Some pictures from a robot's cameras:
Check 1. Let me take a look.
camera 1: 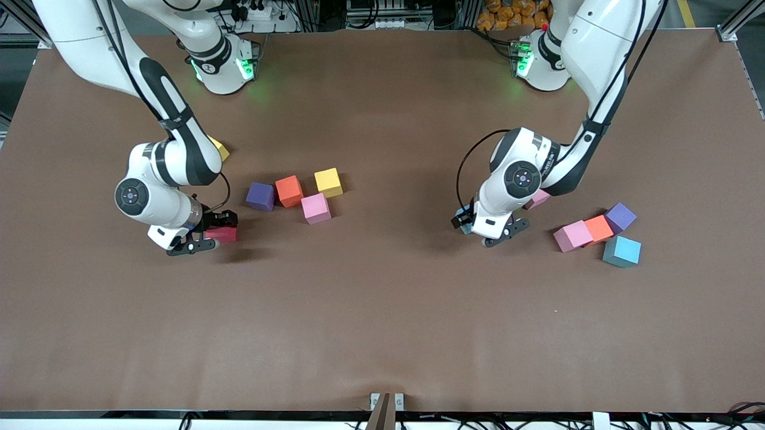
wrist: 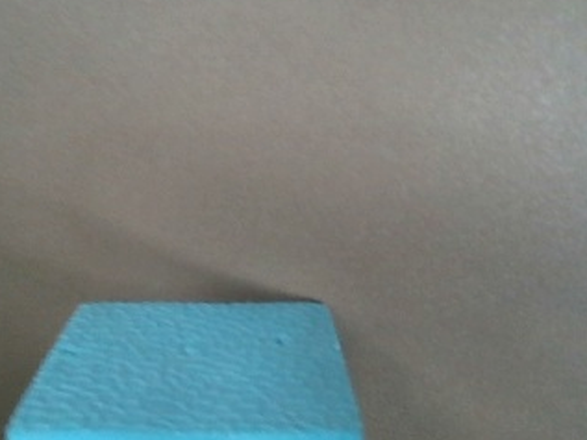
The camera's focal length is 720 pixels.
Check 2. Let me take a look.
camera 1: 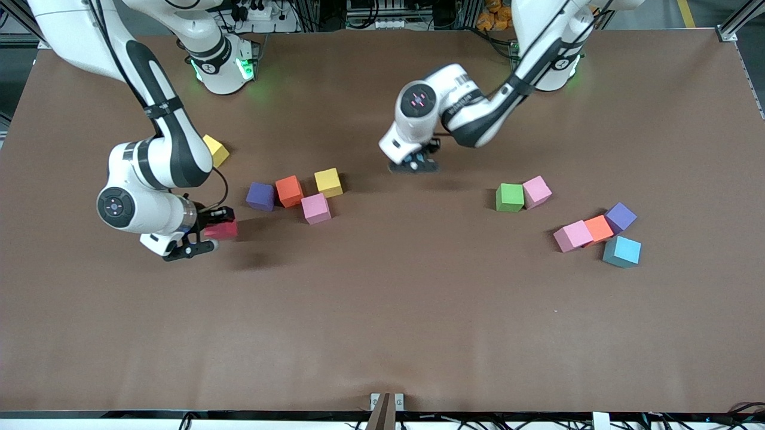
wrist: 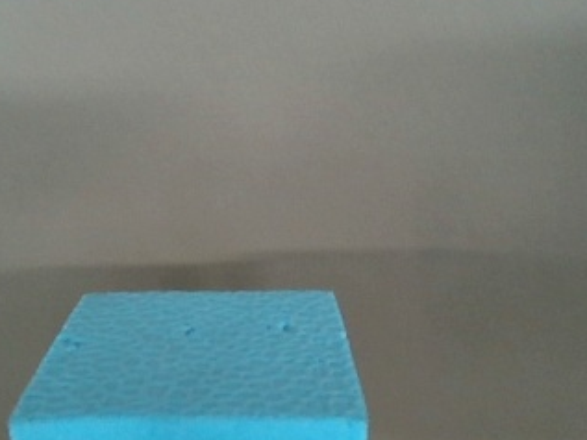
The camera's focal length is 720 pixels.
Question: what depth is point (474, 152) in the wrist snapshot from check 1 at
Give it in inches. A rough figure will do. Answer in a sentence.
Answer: The depth is 6 inches.

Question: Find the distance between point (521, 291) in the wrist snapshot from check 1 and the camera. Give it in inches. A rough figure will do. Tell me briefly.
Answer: Close to 7 inches.

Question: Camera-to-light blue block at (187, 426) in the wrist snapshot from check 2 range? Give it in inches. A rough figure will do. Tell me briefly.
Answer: Depth: 5 inches.

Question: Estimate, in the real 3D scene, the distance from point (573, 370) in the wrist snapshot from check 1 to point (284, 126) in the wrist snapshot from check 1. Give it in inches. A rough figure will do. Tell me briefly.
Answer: Roughly 4 inches.

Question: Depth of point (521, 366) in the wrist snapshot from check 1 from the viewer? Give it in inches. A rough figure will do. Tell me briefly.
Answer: 7 inches.

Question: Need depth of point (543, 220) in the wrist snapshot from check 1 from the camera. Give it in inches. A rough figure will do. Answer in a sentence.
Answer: It's roughly 7 inches from the lens.

